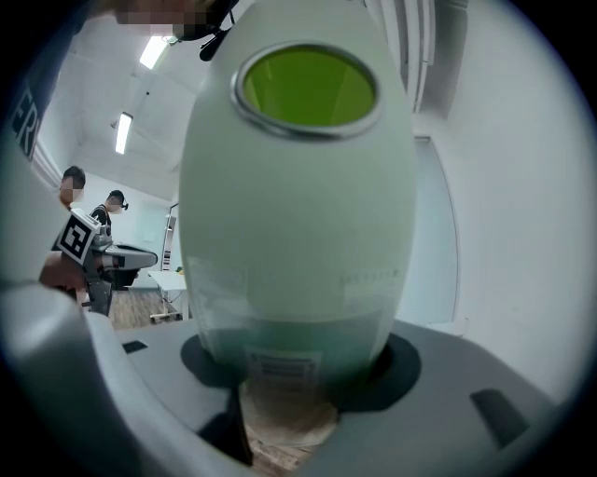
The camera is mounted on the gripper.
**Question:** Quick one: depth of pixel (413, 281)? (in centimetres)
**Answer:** From the viewpoint of this photo, pixel (413, 281) is 77.6 centimetres away.

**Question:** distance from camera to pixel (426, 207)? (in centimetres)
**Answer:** From where the picture was taken, pixel (426, 207) is about 80.8 centimetres away.

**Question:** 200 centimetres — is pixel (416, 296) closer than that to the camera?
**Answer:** yes

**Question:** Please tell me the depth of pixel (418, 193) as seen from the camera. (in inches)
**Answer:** From the viewpoint of this photo, pixel (418, 193) is 33.6 inches away.

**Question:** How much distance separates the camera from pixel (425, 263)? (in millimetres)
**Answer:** The camera is separated from pixel (425, 263) by 760 millimetres.

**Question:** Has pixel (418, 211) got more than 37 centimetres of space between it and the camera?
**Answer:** yes

